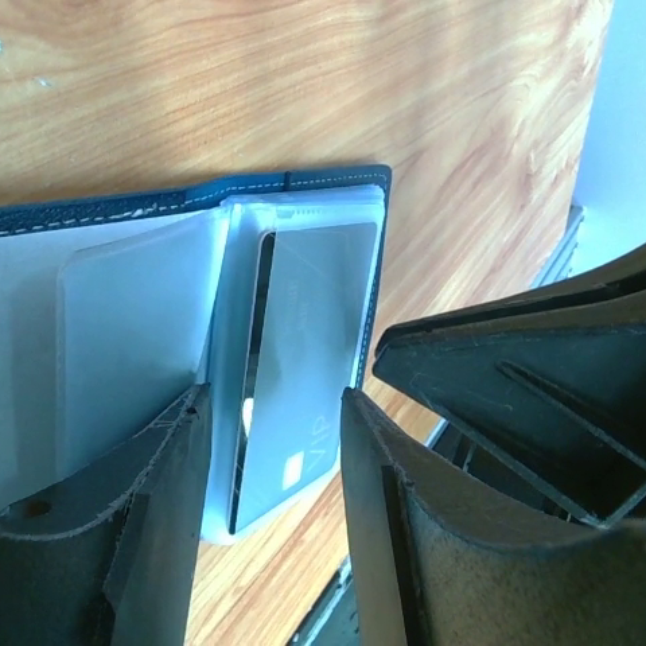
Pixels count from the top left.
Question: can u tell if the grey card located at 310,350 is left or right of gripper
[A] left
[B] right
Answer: B

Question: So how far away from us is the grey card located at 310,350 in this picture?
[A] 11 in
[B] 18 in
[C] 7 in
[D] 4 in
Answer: C

